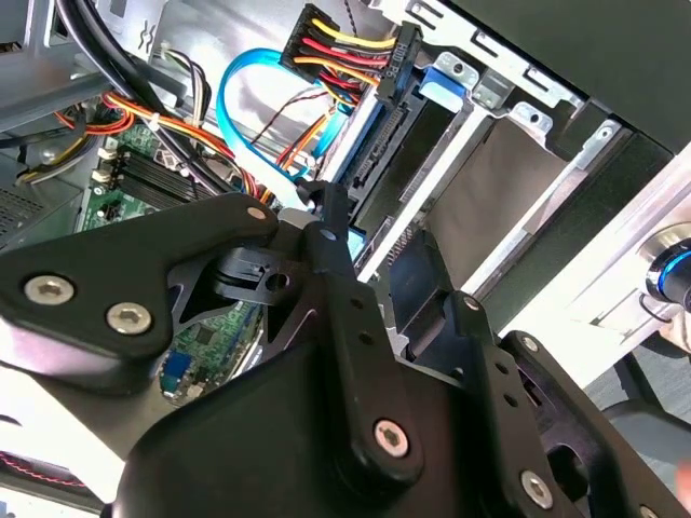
Query: In this image, is the point at (425, 25) over 10 cm away from the camera?
Result: yes
Query: What's the distance to the point at (588, 414) from the camera position in cm? Leave out the unit.
Result: 9.9
Query: Can you tell me which is farther away, the point at (272, 451) or the point at (232, 282)?
Result: point at (232, 282)
